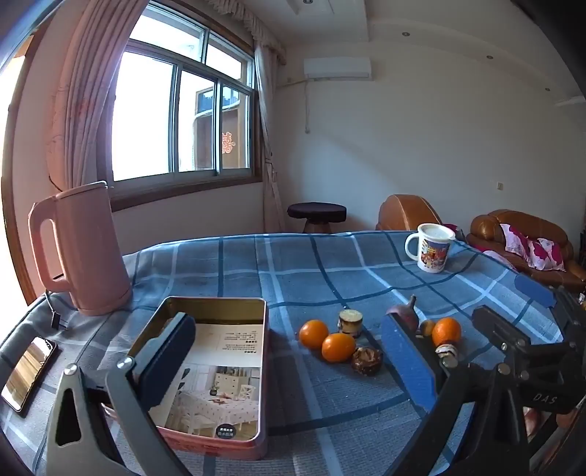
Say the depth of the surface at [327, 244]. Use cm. 50.8 centimetres
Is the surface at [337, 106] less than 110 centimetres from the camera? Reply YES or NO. NO
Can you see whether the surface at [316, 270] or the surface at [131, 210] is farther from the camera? The surface at [131, 210]
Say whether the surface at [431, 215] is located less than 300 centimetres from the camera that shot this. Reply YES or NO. YES
